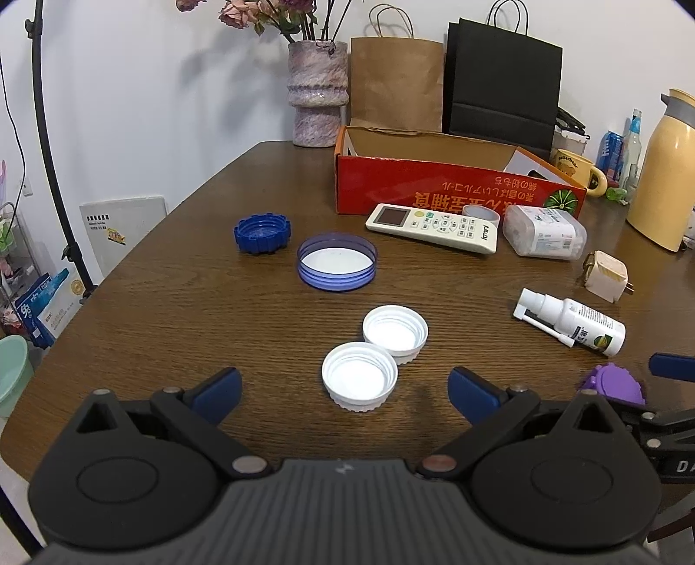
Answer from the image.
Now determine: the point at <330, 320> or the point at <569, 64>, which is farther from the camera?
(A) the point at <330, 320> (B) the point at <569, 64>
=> B
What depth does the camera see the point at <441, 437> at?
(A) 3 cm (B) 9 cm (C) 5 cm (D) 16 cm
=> D
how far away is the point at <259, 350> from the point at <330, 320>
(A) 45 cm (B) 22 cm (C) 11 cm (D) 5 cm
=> D
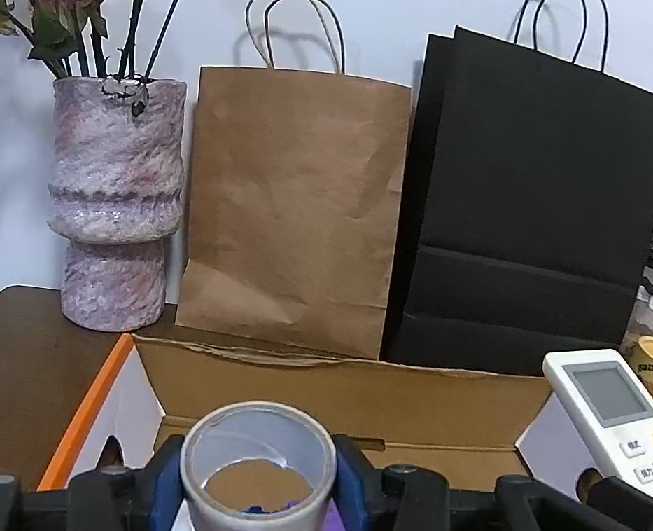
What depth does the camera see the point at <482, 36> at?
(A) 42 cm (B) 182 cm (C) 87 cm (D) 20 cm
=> A
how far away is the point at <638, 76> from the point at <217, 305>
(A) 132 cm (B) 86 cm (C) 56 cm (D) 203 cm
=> C
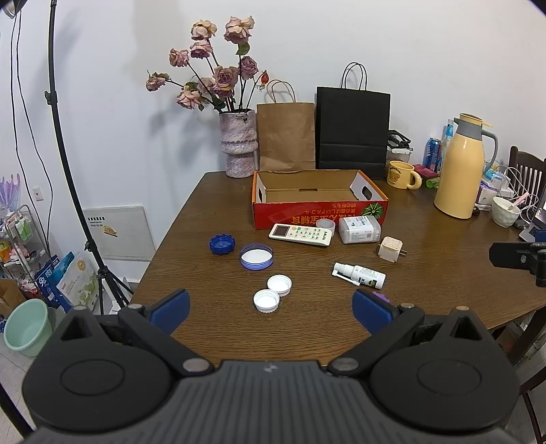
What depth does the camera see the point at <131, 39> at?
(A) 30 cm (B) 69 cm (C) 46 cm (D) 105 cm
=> B
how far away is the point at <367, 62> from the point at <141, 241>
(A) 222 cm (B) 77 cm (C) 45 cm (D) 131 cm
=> D
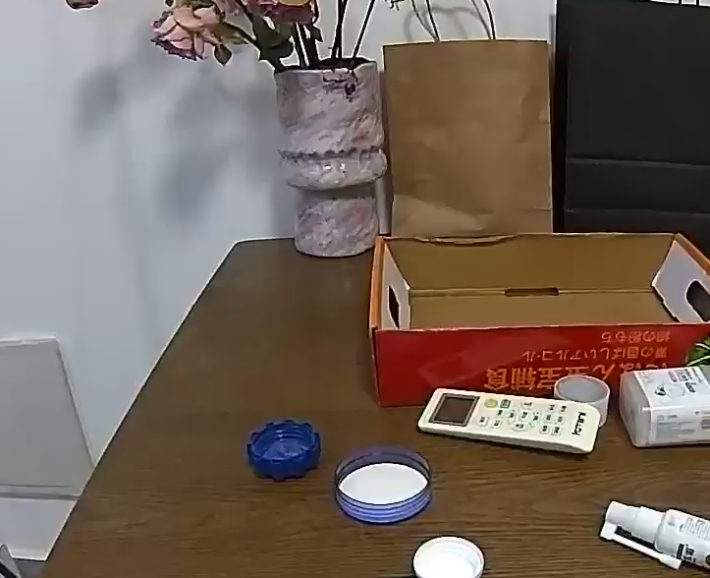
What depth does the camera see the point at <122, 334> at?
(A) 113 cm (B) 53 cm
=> A
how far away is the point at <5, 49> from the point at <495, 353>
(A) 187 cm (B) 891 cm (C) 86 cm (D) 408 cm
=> C
